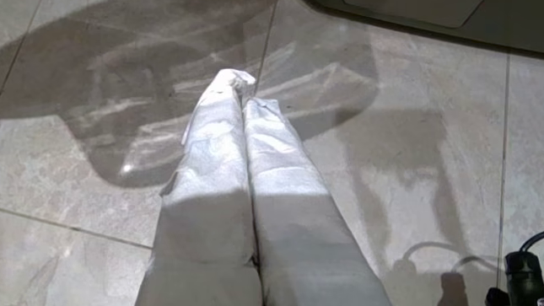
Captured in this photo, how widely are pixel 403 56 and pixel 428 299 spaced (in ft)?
1.102

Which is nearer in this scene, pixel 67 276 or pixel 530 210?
pixel 67 276

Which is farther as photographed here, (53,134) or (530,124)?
(530,124)

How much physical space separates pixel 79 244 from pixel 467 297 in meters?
0.474

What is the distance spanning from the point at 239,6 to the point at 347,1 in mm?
155

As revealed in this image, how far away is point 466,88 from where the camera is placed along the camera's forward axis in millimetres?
808

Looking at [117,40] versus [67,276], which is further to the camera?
[117,40]

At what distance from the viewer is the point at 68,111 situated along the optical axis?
2.353 feet

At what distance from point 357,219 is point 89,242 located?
0.337 meters

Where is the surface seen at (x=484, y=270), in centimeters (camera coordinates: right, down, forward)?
(25.3, 14.2, 71.7)

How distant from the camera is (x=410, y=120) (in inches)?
30.64

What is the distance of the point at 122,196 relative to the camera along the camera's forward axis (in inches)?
27.04

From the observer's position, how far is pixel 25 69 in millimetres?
730

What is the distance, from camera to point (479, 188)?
2.478ft

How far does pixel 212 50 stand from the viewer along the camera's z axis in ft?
2.551

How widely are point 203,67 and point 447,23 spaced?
13.23 inches

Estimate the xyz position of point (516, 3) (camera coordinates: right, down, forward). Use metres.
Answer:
(0.299, -0.187, 0.728)

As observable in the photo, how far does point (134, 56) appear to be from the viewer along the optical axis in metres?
0.758

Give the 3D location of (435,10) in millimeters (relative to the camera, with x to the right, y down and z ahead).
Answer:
(212, -190, 763)

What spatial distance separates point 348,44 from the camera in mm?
811

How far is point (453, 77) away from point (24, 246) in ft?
2.035
